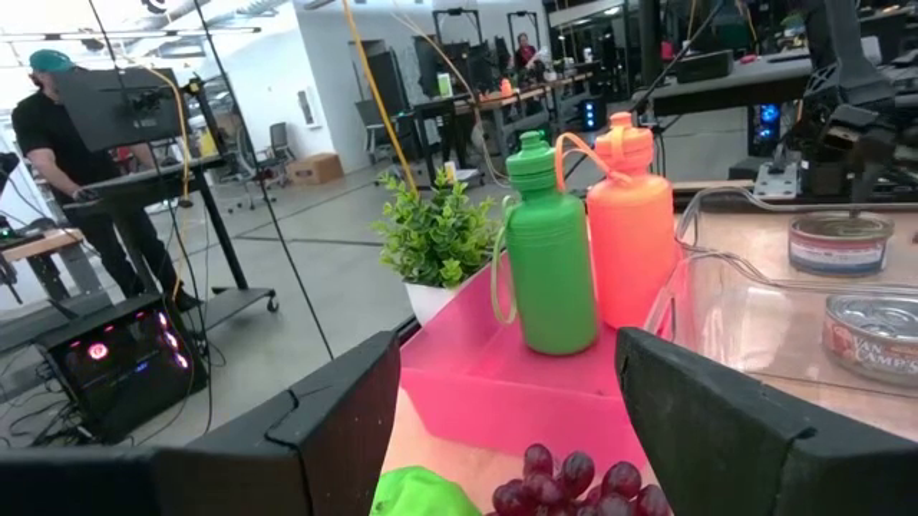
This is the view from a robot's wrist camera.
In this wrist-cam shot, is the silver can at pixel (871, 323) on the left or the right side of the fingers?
Right, that's it.

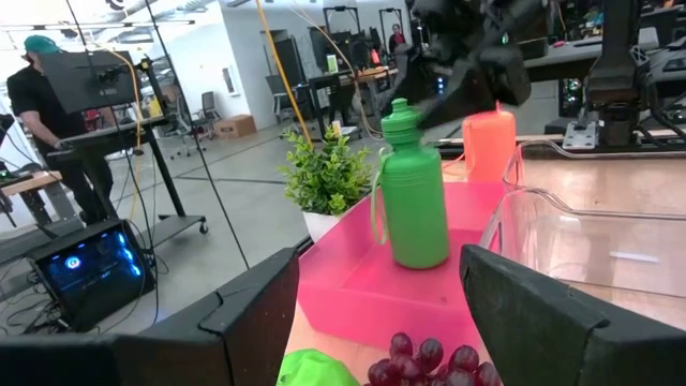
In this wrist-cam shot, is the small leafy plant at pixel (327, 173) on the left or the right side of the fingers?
Left, that's it.

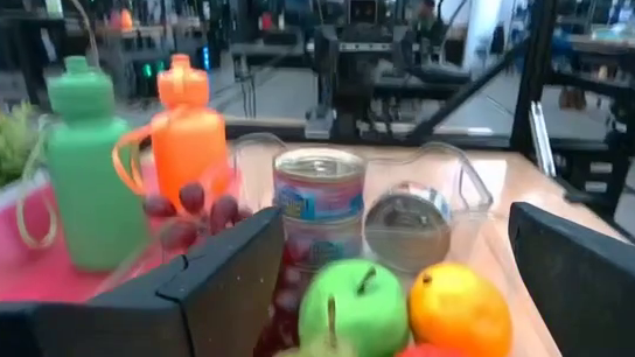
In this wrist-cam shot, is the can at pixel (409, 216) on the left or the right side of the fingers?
Right, that's it.

